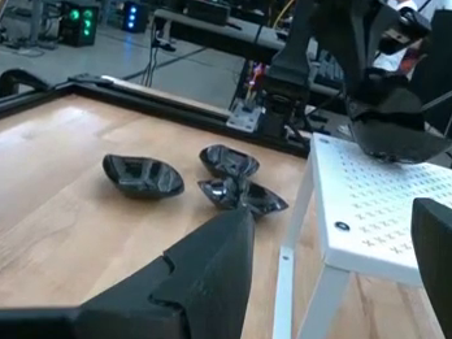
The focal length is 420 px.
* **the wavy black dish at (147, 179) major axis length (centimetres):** 8.2
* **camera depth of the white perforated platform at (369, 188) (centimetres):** 31.3
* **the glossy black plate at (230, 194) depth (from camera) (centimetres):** 49.8
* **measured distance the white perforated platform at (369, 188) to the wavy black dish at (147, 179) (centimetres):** 27.0
